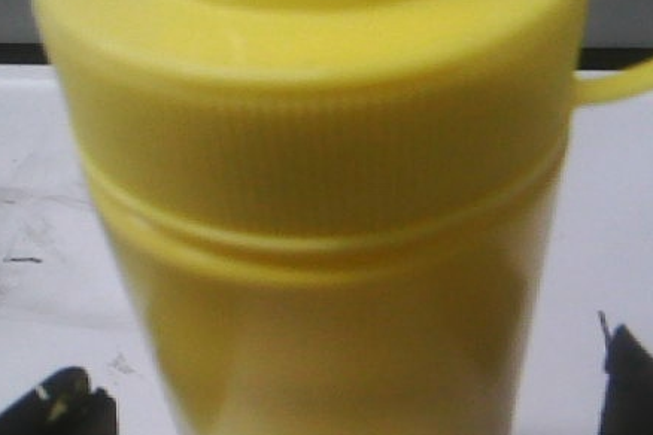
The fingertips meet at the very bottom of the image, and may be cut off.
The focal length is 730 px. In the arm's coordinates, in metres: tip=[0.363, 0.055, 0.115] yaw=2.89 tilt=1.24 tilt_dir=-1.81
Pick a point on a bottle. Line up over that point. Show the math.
Bottle: at (330, 231)
Where the gripper would land: (357, 414)
Error right in the picture ≈ 0.000 m
Error up in the picture ≈ -0.011 m (measured parallel to the ground, though from here the point appears above the landing spot)
Picture right, in the arm's axes = (cos(yaw), sin(yaw)) = (cos(2.89), sin(2.89)) = (-0.969, 0.249)
Picture up, in the arm's axes = (-sin(yaw), cos(yaw)) = (-0.249, -0.969)
Move = error right × picture right + error up × picture up = 0.000 × (-0.969, 0.249) + (-0.011) × (-0.249, -0.969) = (0.003, 0.011) m
Target = tip + move = (0.363, 0.055) + (0.003, 0.011) = (0.366, 0.066) m
Distance to move = √(0.003² + 0.011²) = 0.011 m
Already lined up (within 0.02 m)? 0.011 < 0.02, so yes
